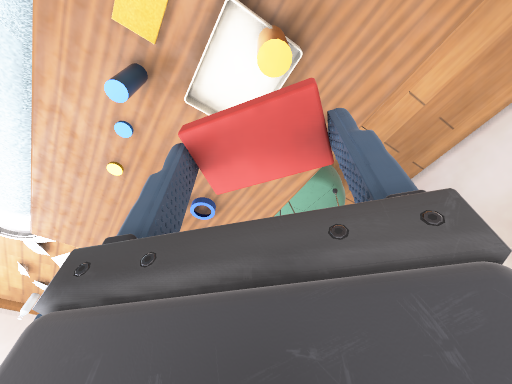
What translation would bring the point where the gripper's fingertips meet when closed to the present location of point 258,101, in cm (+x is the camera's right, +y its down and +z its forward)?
(0.0, -1.6, -2.1)

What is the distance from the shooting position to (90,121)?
20.28 inches

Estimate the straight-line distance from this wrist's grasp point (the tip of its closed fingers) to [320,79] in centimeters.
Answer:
37.3

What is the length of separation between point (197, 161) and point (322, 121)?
76 millimetres

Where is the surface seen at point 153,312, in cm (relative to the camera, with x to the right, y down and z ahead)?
(-2.2, 2.6, 5.4)

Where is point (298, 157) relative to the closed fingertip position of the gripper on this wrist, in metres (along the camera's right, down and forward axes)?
(0.024, 0.010, -0.004)

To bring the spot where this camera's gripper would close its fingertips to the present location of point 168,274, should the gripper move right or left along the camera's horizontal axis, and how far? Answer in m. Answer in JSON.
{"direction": "left", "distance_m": 0.023}

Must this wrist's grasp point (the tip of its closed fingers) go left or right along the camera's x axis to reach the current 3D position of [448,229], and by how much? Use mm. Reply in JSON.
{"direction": "right", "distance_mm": 40}

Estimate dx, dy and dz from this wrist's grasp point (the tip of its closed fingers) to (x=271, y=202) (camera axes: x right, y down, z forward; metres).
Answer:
(0.041, 0.059, 0.516)

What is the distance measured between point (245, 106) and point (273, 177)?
0.047m

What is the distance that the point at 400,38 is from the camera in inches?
16.24

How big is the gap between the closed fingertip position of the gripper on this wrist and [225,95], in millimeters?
363

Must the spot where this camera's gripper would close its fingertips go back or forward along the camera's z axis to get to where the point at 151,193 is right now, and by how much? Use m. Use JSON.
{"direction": "back", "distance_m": 0.035}

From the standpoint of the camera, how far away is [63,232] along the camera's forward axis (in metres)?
0.757

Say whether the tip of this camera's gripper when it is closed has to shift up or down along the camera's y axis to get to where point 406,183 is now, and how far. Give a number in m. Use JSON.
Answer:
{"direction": "down", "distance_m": 0.028}

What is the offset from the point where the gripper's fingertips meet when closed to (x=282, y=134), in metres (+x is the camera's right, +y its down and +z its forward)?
(0.013, -0.001, -0.013)

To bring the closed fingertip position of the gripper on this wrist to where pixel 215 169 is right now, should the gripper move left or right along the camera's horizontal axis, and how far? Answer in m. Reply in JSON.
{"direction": "left", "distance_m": 0.026}

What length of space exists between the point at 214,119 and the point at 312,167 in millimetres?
64

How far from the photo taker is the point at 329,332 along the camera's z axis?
43 mm

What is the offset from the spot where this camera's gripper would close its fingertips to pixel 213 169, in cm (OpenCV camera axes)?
(-2.8, 1.7, 0.5)
